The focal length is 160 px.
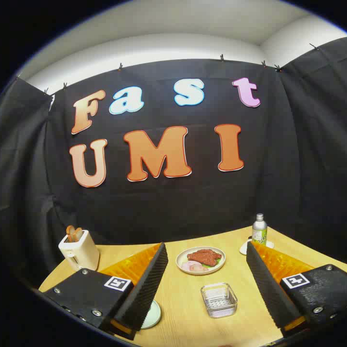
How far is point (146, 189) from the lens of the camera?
0.82 metres

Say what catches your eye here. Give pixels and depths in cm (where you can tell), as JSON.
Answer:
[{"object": "pale plate", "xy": [153, 316]}, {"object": "square wire cutlery holder", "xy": [219, 299]}, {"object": "wooden table", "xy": [183, 327]}, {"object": "bottle", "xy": [259, 229], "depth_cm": 46.4}, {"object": "small saucer", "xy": [243, 248]}]

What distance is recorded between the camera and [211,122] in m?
0.80

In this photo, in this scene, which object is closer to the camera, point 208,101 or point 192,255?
point 192,255

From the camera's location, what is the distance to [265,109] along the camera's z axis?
2.588 feet

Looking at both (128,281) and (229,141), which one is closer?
(128,281)

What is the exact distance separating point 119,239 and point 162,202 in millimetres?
388

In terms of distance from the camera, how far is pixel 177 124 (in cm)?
80.2

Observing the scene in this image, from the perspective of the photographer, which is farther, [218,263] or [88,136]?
[88,136]

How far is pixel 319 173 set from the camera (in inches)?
23.99

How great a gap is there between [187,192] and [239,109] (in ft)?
2.05

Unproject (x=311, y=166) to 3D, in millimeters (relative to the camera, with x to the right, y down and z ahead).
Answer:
(795, -63, 662)

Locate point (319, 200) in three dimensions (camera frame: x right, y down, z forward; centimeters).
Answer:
(82.6, 17.6, 60.6)

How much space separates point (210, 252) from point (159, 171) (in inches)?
20.02

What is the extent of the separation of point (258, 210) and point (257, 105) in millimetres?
744

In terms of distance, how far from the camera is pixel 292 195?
29.86 inches

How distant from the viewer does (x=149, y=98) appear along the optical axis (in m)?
0.80

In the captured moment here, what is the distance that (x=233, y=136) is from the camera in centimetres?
80.1
